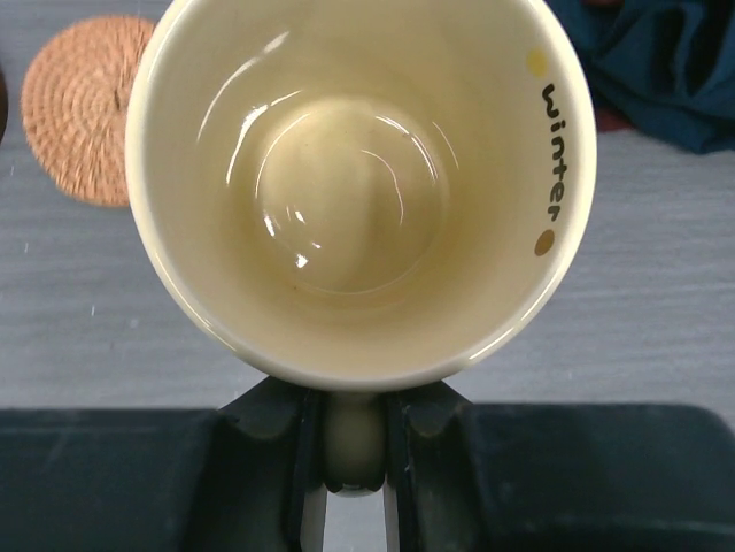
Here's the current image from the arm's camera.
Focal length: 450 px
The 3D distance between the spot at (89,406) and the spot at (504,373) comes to 8.8 inches.
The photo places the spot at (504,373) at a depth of 10.1 inches.
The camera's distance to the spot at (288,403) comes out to 3.3 inches.
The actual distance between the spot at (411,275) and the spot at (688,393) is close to 9.5 inches.
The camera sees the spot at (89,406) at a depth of 9.0 inches.
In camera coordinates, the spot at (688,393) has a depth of 10.6 inches.
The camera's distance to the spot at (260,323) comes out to 3.5 inches.
